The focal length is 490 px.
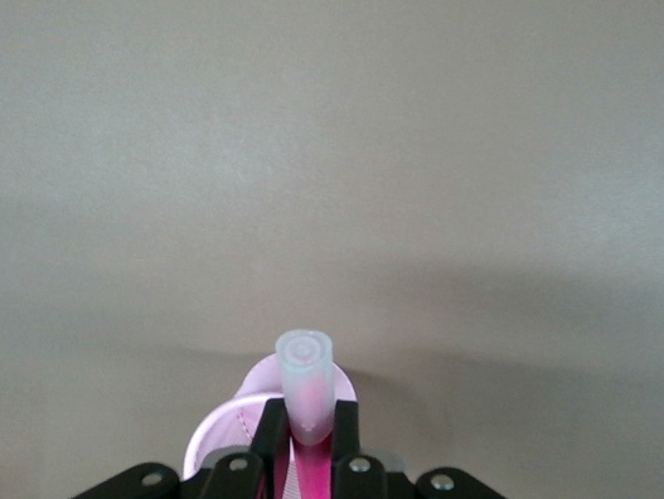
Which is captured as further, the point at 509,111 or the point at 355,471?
the point at 509,111

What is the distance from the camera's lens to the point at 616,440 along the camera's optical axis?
1.060 ft

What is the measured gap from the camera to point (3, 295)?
1.126ft

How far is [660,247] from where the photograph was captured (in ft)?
1.029

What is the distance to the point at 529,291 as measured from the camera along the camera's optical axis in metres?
0.321

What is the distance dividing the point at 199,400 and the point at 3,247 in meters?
0.173

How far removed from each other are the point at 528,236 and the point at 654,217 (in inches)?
3.24

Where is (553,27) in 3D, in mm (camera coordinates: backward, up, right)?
(-309, 141, 141)

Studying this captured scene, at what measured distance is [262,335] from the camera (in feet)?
1.094

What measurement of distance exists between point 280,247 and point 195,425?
14.0 cm

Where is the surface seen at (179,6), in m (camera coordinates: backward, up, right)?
(-0.323, 0.158, -0.099)

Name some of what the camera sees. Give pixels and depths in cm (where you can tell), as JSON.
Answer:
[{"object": "cup", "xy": [214, 435]}, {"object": "marker", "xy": [308, 381], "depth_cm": 13.3}]

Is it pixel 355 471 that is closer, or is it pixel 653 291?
pixel 355 471

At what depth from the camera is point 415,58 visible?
0.316m

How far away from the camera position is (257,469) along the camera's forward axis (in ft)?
0.382

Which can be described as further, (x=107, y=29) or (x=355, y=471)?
(x=107, y=29)

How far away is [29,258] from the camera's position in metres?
0.340

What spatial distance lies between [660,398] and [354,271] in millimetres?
224
